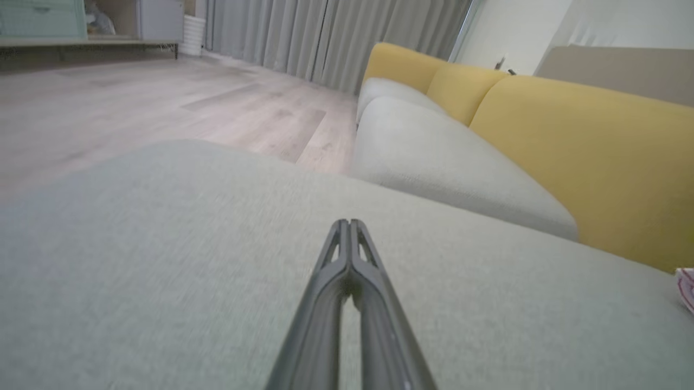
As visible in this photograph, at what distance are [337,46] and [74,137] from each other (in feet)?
9.480

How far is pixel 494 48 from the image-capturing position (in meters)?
2.070

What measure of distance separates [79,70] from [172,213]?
203.8cm

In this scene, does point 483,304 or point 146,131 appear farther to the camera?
point 146,131

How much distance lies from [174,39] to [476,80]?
240.4 cm

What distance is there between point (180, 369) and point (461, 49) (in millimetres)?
3454

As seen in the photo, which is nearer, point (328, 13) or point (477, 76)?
point (477, 76)

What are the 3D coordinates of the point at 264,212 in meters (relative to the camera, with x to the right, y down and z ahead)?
(-0.080, 0.006, 0.258)

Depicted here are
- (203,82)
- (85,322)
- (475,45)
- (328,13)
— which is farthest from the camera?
(328,13)

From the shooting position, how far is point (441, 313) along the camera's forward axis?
205 millimetres

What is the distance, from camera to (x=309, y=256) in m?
0.221

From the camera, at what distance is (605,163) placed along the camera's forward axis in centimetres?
67.9

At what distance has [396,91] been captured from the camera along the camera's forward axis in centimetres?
181.6

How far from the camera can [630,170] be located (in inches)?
24.09

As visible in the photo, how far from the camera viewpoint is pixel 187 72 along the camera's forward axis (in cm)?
204.9

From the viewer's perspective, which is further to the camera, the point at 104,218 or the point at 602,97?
the point at 602,97

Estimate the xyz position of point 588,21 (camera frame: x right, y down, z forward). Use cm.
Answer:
(131.4, -101.2, 135.7)

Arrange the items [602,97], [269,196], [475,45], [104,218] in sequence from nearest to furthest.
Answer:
1. [104,218]
2. [269,196]
3. [602,97]
4. [475,45]

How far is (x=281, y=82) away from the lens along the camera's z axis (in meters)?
2.711

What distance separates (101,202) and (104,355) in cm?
15.0

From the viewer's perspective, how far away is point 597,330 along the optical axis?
0.763 ft

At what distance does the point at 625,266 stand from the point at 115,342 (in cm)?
62.8

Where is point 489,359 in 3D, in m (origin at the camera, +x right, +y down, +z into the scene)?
(0.100, 0.107, 0.182)
